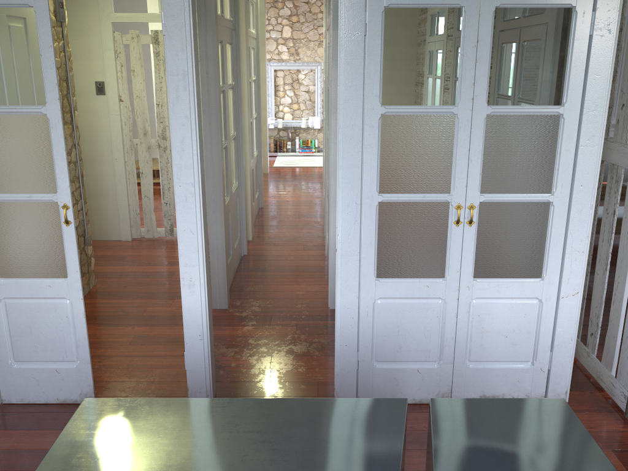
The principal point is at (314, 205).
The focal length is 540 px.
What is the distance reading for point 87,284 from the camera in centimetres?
440

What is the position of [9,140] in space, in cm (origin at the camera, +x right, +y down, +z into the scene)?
(-147, -31, 263)

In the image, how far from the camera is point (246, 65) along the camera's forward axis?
529 centimetres

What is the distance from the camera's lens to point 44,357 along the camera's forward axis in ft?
9.59

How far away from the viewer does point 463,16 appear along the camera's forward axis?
2481 mm

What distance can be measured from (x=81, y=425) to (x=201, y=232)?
113cm

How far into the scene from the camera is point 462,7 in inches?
97.4

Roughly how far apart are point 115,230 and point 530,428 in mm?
4830

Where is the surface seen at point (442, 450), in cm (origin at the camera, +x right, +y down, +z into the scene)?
(40, 76, 168)

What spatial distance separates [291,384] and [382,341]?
2.14 ft

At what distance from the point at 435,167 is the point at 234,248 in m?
2.53

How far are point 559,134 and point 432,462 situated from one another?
169 cm

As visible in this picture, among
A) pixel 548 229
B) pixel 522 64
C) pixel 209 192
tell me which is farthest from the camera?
pixel 209 192

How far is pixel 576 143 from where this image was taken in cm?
263

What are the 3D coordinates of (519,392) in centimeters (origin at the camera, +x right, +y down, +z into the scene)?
(112, 102, 296)

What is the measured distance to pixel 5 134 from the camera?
8.60ft

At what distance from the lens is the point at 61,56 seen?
156 inches

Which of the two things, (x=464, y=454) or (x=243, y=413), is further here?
(x=243, y=413)

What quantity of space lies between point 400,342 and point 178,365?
1.40m

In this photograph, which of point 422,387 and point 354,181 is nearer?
point 354,181

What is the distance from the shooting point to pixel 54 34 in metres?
3.86

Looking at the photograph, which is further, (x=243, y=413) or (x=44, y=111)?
(x=44, y=111)

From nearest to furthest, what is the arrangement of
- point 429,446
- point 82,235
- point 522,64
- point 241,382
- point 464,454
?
1. point 464,454
2. point 429,446
3. point 522,64
4. point 241,382
5. point 82,235
